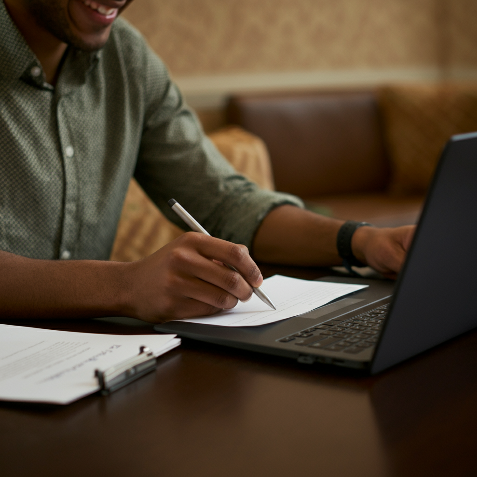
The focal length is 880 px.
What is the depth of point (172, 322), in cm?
91.0
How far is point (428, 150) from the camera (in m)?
2.450
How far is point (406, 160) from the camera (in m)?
2.473
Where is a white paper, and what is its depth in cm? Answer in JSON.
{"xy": [283, 302], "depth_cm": 95.3}
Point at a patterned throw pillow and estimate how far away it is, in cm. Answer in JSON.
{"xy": [156, 225], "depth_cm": 182.8}
